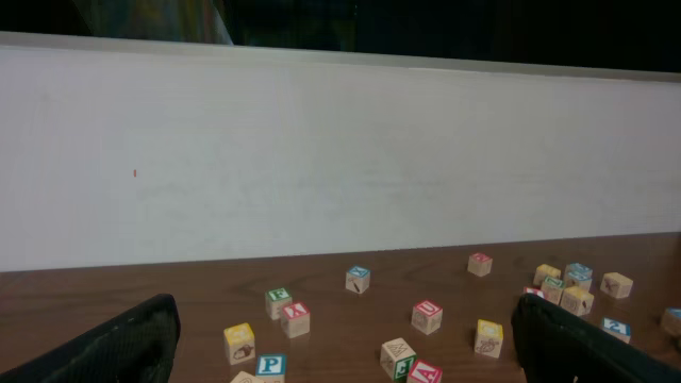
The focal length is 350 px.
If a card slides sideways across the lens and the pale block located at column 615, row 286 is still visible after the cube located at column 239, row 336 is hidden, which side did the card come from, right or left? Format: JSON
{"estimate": "left"}
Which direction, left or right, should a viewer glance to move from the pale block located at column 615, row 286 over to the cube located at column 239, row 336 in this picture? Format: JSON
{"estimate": "left"}
